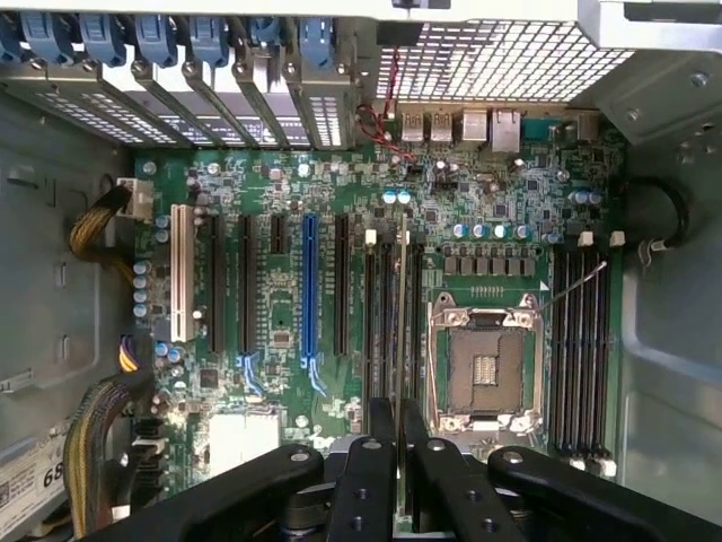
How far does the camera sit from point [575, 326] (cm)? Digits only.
29.3
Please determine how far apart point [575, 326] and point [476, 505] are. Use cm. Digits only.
24.6
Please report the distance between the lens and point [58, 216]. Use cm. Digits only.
22.7
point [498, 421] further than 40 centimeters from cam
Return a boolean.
False
